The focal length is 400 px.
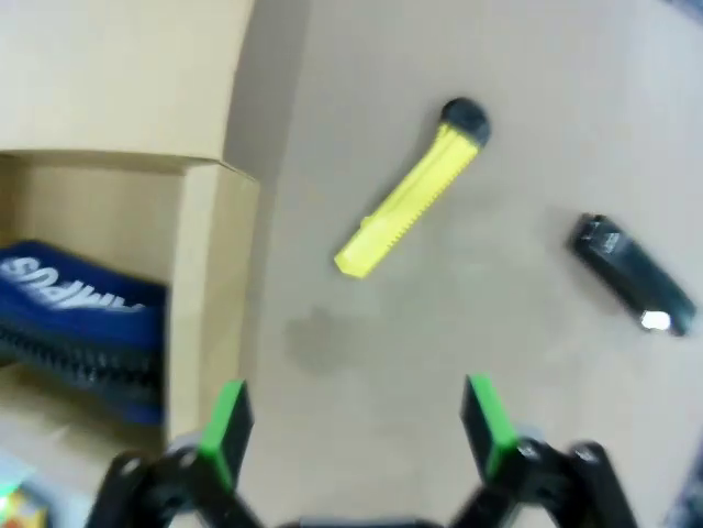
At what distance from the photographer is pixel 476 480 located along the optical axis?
282 millimetres

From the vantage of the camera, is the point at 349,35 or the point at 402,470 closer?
the point at 349,35

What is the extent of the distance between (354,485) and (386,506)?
0.112 feet

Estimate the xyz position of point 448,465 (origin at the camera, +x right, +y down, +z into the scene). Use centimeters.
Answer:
(7.5, 15.1, 28.0)

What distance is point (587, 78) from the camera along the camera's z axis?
252 mm

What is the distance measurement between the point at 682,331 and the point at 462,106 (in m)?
0.230

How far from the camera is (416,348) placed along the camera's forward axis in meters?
0.272

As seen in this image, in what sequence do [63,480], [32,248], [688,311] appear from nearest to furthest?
[63,480] < [688,311] < [32,248]

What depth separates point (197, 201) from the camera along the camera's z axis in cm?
18.0

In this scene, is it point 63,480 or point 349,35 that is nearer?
point 63,480

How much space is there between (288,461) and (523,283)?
0.220 metres

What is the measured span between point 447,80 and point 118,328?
264mm

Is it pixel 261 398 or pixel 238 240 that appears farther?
pixel 261 398

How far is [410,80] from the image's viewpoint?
0.256m

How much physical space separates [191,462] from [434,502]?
26.4cm

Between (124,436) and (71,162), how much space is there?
20.1 centimetres

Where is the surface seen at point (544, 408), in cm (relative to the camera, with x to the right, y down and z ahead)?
(15.0, 10.7, 27.6)

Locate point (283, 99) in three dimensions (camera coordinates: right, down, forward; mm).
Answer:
(-48, -120, 258)

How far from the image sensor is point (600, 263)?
24.1 centimetres

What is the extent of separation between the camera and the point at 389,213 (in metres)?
0.254

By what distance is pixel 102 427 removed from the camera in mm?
227

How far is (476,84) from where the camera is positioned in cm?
25.5

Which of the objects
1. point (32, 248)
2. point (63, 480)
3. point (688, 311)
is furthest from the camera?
point (32, 248)
